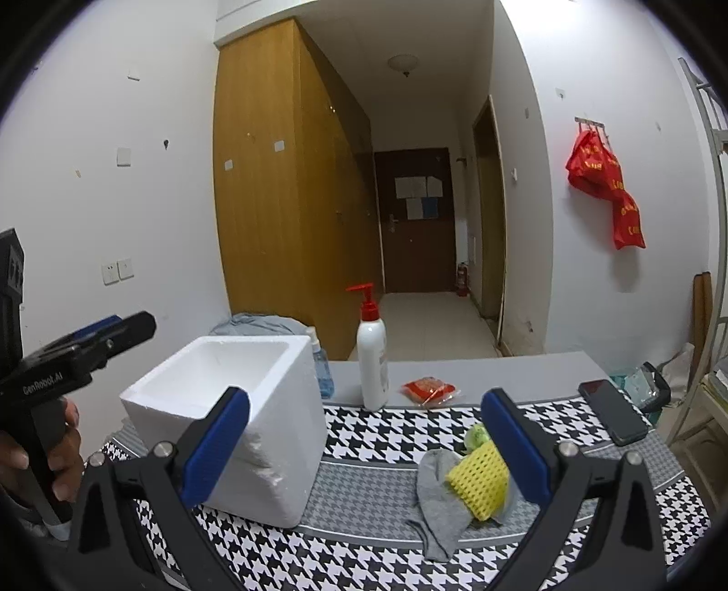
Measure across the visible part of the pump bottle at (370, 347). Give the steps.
Actual size ~ 4.5 cm
Edges: (356, 349), (386, 345)
Size in pixels = sqrt((386 - 356)**2 + (349 - 345)**2) = 30 px
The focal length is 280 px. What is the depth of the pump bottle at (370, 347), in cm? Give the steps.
Distance from the camera = focal length * actual size / size in pixels = 280 * 4.5 / 30 = 42.0 cm
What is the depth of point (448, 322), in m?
2.791
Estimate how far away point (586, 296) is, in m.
1.091
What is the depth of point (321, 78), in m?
1.522
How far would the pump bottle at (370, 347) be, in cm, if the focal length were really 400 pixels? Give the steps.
Distance from the camera = focal length * actual size / size in pixels = 400 * 4.5 / 30 = 60.0 cm
